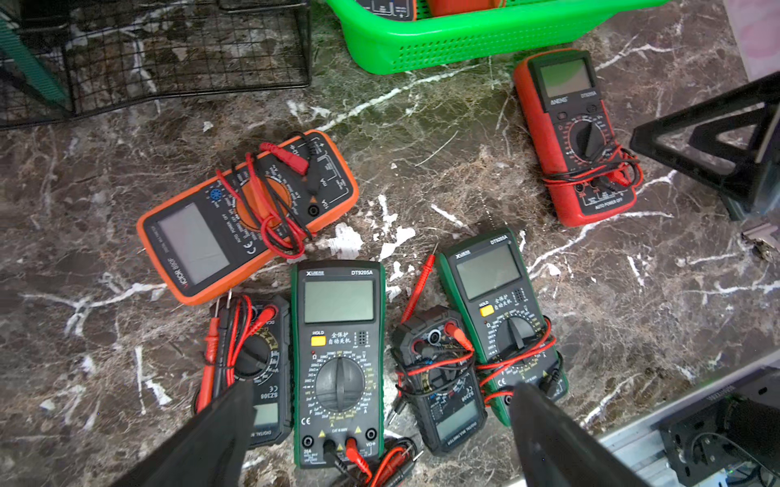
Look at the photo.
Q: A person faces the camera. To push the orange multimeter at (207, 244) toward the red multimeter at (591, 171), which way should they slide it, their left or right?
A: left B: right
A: A
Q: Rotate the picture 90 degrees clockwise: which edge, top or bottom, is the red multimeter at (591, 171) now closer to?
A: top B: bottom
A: B
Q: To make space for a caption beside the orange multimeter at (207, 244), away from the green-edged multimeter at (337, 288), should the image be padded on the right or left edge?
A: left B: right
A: A
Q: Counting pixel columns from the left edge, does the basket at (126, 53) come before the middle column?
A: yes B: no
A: A
